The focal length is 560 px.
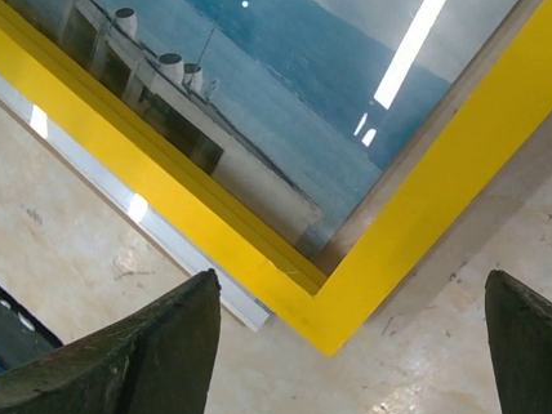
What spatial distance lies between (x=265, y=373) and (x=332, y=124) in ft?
0.46

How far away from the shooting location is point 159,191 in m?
0.23

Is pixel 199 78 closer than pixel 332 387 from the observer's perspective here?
Yes

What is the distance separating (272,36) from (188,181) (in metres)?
0.07

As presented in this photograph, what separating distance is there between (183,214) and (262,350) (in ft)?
0.28

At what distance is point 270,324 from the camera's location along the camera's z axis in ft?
0.88

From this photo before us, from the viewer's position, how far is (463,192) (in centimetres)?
17.2

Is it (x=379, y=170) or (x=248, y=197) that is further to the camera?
(x=248, y=197)

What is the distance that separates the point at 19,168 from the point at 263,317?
6.16 inches

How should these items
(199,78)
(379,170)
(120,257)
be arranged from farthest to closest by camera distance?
(120,257) → (199,78) → (379,170)

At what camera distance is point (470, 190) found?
171 mm

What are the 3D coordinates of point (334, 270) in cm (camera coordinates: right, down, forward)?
(2.3, 2.5, 21.8)

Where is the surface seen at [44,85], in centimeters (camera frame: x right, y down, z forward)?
(-9.3, -4.9, 24.5)

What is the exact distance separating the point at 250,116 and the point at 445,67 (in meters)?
0.08

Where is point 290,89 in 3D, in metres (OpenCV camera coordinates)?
(0.006, -0.043, 0.206)

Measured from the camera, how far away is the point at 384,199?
8.00 inches

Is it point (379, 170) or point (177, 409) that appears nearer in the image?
point (177, 409)

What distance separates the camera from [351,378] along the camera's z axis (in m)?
0.25

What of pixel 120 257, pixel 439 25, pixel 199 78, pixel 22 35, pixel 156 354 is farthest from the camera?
pixel 120 257

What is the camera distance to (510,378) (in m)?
0.12

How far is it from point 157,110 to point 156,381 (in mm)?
158

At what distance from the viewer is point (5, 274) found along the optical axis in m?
0.37

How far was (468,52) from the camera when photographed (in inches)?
6.59
